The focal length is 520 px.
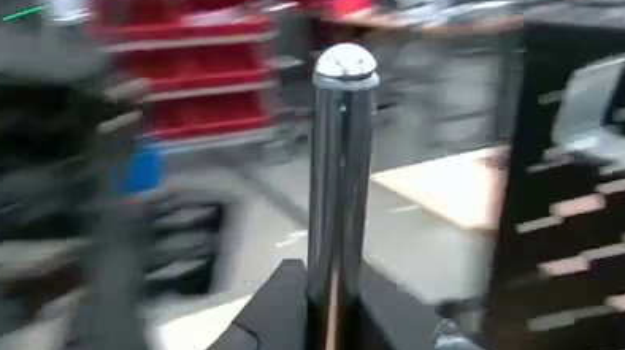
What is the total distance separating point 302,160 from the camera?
3.784 meters

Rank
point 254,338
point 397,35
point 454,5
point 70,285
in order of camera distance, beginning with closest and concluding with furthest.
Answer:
point 254,338, point 70,285, point 454,5, point 397,35

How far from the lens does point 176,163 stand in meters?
3.678

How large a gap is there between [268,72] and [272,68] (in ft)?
0.136

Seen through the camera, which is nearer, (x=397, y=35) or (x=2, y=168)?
(x=2, y=168)

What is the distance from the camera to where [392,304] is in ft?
0.268

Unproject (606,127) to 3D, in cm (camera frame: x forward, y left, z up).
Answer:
(17.0, -9.3, 1.5)

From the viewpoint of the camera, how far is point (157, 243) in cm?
22.9

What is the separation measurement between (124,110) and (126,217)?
0.156ft

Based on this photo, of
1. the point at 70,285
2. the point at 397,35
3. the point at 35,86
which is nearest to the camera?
the point at 35,86

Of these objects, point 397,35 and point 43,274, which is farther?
point 397,35

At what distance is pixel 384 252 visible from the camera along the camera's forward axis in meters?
2.595

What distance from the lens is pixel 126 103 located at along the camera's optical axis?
214 mm

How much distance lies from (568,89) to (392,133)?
3927 millimetres

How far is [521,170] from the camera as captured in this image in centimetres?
19.9

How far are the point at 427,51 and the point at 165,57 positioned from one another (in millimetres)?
1756

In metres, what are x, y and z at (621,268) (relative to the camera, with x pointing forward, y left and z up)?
(0.175, -0.101, -0.031)

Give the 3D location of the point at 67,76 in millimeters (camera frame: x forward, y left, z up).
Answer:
(191, 95, 38)

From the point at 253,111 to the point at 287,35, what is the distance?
642 millimetres

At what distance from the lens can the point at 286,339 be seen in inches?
2.67

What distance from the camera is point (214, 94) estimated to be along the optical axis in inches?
134.68

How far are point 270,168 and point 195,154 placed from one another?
1.895ft

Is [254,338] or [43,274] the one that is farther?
[43,274]
